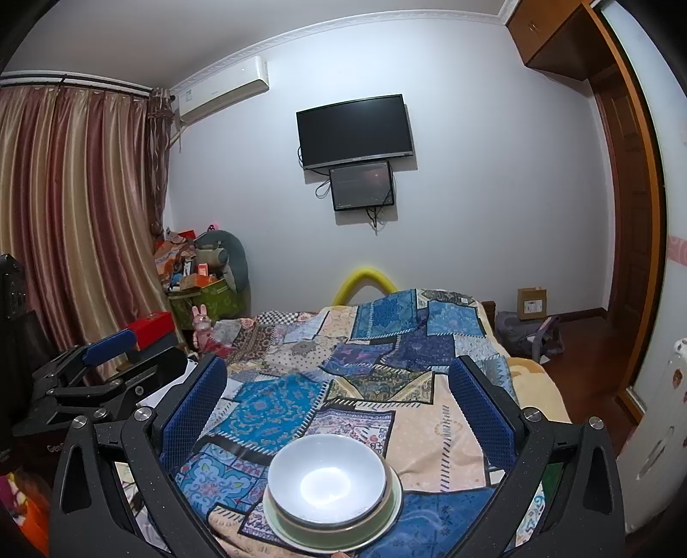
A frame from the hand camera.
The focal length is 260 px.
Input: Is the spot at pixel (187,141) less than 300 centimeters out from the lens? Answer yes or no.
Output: yes
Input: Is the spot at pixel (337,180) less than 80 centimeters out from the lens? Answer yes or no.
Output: no
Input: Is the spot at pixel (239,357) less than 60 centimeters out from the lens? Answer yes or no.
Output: no
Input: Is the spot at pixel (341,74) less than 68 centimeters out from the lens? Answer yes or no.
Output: no
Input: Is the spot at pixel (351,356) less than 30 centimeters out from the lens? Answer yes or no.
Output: no
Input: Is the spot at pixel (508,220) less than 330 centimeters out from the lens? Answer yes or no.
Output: yes
